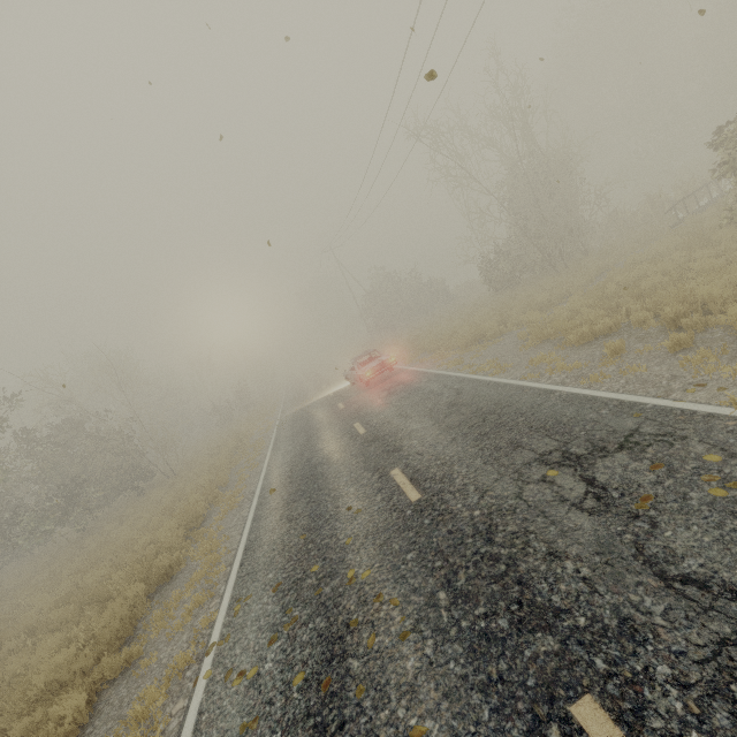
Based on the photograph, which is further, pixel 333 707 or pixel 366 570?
pixel 366 570

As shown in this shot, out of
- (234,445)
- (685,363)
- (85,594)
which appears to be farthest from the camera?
(234,445)

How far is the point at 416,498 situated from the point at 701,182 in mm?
26006

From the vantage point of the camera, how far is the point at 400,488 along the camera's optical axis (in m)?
6.53

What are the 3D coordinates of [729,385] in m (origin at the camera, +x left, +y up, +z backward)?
(-4.99, -0.23, -5.09)

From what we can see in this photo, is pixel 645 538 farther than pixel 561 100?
No

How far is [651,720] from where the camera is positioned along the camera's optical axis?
223cm

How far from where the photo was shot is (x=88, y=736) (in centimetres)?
514

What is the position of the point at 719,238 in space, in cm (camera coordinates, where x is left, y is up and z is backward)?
(-1038, 383, -1091)

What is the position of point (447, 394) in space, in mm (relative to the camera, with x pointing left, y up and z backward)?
(-2223, -730, -10383)

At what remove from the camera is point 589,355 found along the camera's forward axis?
8508 mm

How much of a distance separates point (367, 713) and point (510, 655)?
1.33m

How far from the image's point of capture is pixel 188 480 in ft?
60.6

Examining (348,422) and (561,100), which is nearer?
(348,422)

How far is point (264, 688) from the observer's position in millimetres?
4051

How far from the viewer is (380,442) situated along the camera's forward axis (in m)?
9.27

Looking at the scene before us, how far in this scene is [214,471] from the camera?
664 inches

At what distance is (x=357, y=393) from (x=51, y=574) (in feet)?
46.2

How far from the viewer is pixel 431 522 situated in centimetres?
516

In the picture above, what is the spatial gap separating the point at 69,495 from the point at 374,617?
69.5 feet

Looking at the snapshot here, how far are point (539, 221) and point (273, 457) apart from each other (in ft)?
63.9

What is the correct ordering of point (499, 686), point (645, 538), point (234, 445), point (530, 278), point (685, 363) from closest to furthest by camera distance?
point (499, 686) < point (645, 538) < point (685, 363) < point (234, 445) < point (530, 278)

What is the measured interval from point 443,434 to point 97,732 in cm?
701
